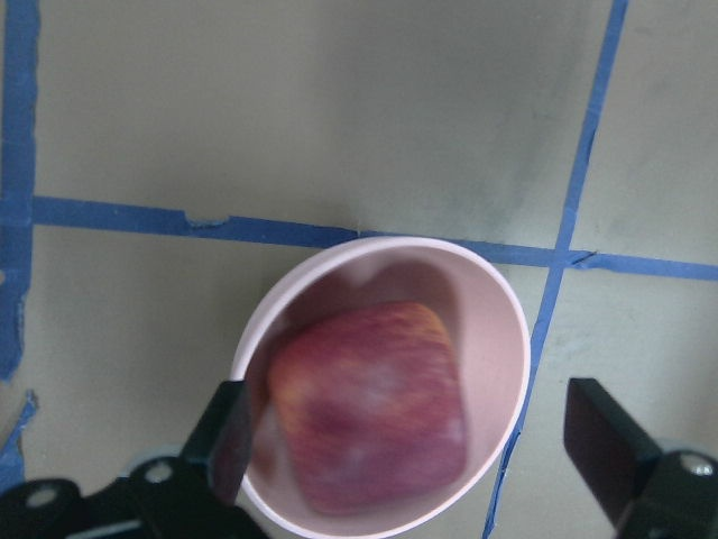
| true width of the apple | 6.5 cm. |
